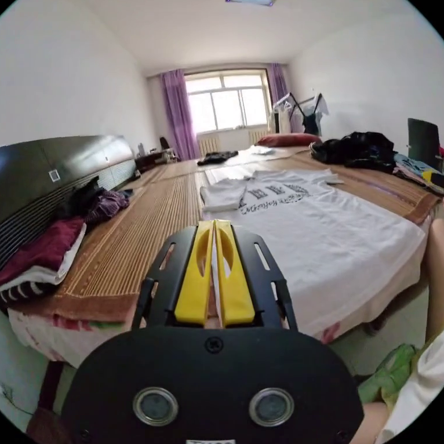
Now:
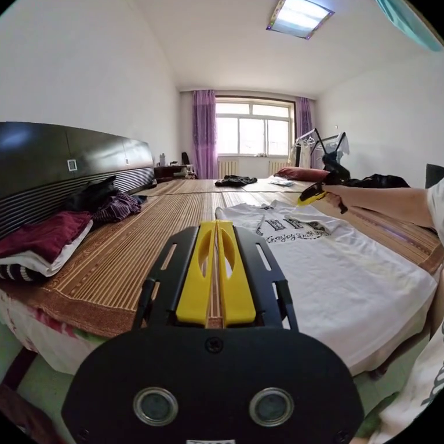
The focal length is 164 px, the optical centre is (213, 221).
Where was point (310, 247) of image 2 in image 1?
[292, 210]
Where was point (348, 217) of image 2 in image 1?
[329, 176]
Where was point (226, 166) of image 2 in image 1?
[206, 143]
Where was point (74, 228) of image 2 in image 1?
[70, 234]
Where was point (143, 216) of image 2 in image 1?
[132, 208]
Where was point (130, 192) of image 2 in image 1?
[115, 188]
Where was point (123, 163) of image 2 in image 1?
[103, 161]
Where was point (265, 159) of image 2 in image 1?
[245, 130]
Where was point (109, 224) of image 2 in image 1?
[101, 223]
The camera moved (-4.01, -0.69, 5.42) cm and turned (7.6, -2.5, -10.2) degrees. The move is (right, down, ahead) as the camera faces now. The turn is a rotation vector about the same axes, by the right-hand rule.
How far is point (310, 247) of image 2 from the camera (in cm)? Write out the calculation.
In image 1: (292, 210)
Lens distortion: too large to triangulate
Depth by eye ≈ 71.5 cm
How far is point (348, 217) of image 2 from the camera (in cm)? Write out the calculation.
In image 1: (329, 176)
Lens distortion: too large to triangulate
Depth by eye ≈ 101.7 cm
